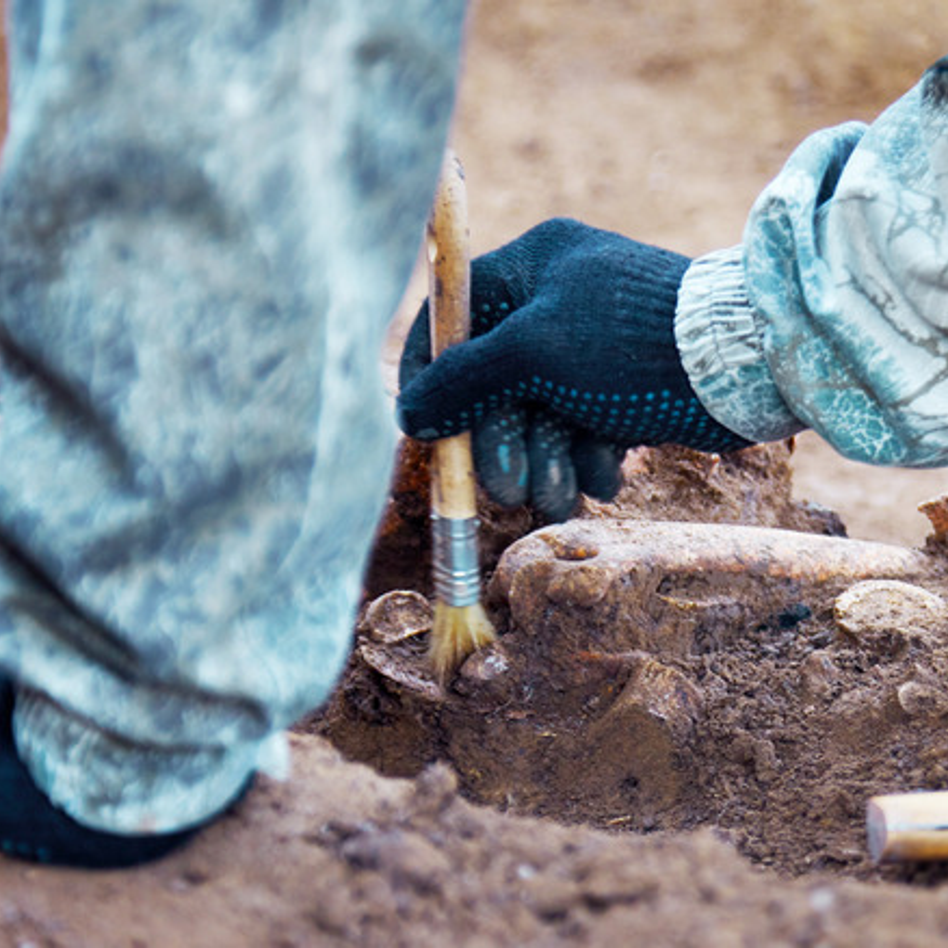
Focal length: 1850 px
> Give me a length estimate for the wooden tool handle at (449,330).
Approximately 14.3 centimetres
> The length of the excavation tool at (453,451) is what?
Approximately 20.9 centimetres
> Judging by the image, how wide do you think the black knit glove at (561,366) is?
Approximately 10.2 centimetres
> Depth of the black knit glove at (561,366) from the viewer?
Approximately 68.9 centimetres
